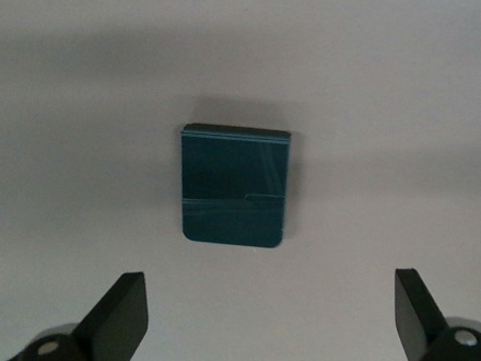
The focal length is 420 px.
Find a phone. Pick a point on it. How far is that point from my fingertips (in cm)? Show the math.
Where the fingertips would meet: pixel (271, 278), depth ≈ 16.4 cm
Phone: pixel (235, 186), depth ≈ 28.2 cm
Ahead = object depth - fingertip depth = 28.2 - 16.4 = 11.8 cm
Right of the fingertips ≈ -3.1 cm
Down from the fingertips ≈ -1.8 cm
Distance = sqrt(ahead^2 + right^2 + down^2) = sqrt(11.8^2 + (-3.1)^2 + (-1.8)^2) = 12.3 cm
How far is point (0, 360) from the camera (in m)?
0.359
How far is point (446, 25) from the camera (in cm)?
26.0
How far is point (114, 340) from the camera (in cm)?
12.3
